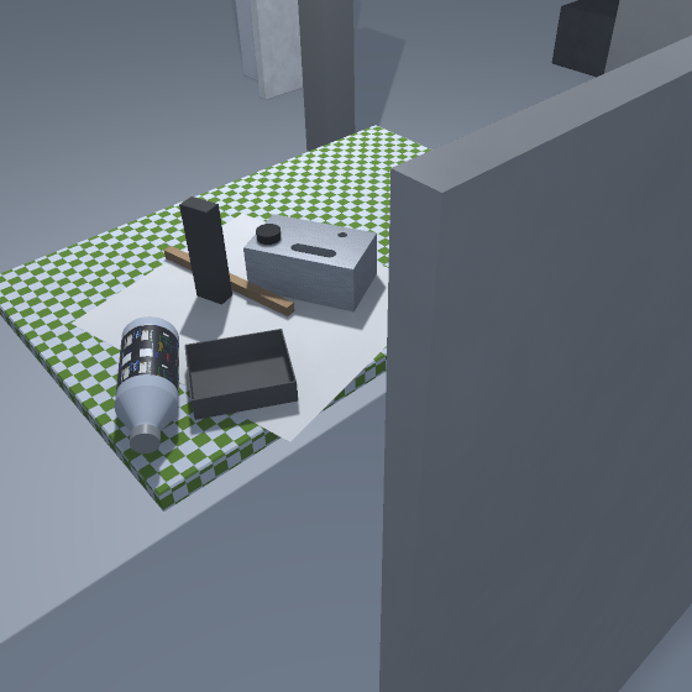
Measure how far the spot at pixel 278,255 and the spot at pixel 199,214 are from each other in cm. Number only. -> 11
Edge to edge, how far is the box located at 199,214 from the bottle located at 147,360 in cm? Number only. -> 11
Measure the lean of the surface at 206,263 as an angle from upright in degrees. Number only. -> 0
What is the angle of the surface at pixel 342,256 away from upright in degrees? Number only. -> 89
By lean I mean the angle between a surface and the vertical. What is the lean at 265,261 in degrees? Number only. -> 0
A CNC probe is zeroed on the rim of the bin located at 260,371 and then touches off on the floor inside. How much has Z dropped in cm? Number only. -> 3
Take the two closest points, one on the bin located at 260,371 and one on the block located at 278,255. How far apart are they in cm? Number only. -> 10
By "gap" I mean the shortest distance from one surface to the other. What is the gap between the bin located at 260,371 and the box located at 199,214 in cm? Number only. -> 11
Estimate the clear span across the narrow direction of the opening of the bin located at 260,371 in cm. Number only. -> 9
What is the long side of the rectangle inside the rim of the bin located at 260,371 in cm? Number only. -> 11
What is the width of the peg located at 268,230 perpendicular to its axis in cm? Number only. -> 3
